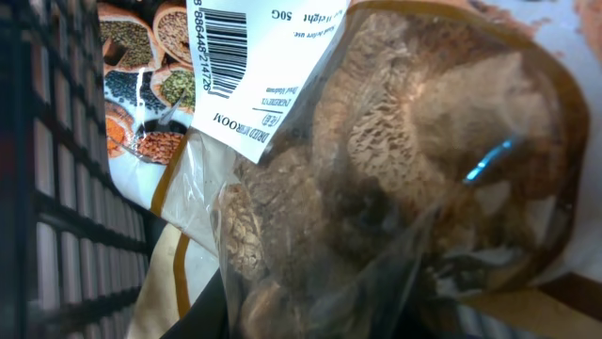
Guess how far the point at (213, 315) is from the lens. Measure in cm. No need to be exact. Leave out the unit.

6

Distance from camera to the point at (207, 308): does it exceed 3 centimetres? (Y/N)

Y.

